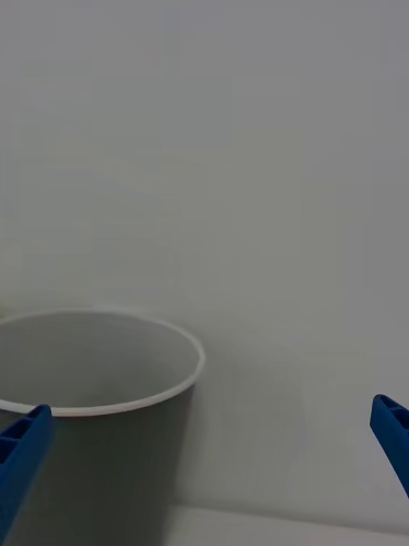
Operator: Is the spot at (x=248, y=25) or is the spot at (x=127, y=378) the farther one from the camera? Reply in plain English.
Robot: Looking at the spot at (x=248, y=25) and the spot at (x=127, y=378), the one further back is the spot at (x=127, y=378).
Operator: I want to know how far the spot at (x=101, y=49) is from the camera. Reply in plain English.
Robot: The spot at (x=101, y=49) appears at a camera distance of 0.414 m.
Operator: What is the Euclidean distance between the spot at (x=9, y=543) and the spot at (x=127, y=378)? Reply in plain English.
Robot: The spot at (x=9, y=543) and the spot at (x=127, y=378) sit about 0.185 m from each other.
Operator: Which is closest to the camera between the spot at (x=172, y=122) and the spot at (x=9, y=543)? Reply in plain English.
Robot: Between the spot at (x=172, y=122) and the spot at (x=9, y=543), the one closer to the camera is the spot at (x=9, y=543).
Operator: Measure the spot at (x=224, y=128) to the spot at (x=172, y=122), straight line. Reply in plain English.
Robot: The 3D distance between the spot at (x=224, y=128) and the spot at (x=172, y=122) comes to 0.051 m.
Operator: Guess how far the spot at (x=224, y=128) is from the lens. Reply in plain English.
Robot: From the lens, the spot at (x=224, y=128) is about 0.419 m away.
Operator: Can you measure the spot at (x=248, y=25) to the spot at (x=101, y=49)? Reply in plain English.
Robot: The real-world distance between the spot at (x=248, y=25) and the spot at (x=101, y=49) is approximately 0.140 m.
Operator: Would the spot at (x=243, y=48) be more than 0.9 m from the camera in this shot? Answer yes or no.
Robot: No.
